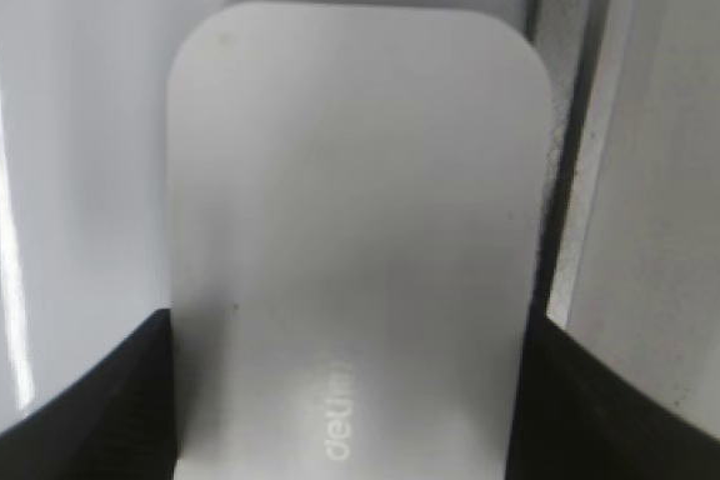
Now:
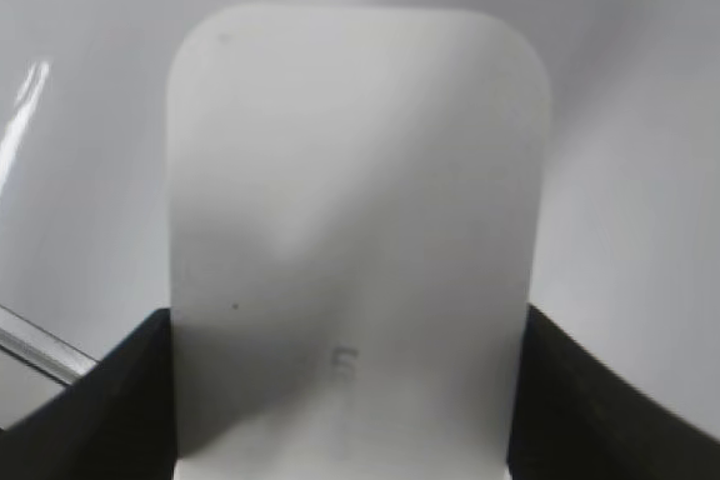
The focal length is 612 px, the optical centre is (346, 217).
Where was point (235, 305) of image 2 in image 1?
moved
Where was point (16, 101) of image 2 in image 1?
out of view
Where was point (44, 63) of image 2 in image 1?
out of view
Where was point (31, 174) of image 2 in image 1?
out of view
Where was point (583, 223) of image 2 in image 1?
out of view
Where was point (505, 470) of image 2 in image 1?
moved
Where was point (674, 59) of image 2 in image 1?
out of view
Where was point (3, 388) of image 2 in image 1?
out of view
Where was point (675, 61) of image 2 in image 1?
out of view
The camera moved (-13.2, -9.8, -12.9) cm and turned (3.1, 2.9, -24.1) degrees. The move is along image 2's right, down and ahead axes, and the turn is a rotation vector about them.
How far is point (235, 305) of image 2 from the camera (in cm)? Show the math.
In image 1: it moved, so can't triangulate
Depth by eye: about 10.3 cm
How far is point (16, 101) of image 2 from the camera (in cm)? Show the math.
In image 1: out of view, so can't triangulate
Depth by eye: about 27.0 cm
